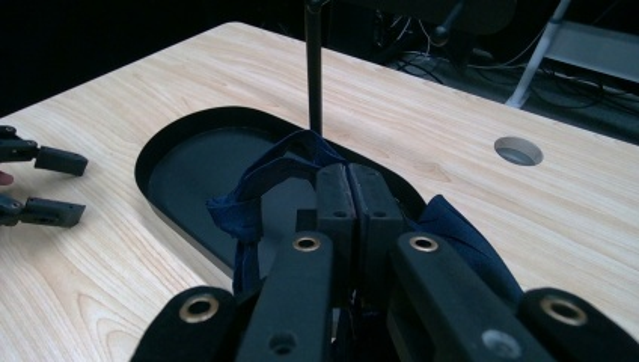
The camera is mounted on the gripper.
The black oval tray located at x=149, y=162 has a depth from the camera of 33.8 centimeters.
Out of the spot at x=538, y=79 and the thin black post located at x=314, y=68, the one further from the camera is the spot at x=538, y=79.
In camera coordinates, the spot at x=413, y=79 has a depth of 46.8 centimeters.
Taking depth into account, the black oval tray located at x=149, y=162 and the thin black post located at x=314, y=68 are 20.1 centimeters apart.
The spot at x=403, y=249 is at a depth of 7.0 centimeters.
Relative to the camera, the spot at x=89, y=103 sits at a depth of 44.3 centimeters.
